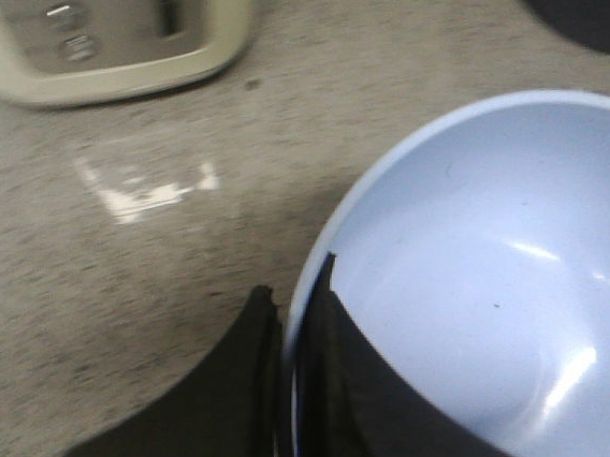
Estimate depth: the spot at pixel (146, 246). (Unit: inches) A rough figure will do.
11in
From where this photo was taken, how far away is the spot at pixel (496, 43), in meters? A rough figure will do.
0.34m
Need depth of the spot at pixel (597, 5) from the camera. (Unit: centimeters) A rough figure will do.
31cm
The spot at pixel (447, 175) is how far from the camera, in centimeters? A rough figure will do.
15cm
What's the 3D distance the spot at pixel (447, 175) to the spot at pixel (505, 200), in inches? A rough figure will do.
1in
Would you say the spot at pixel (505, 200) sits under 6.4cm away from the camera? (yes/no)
No
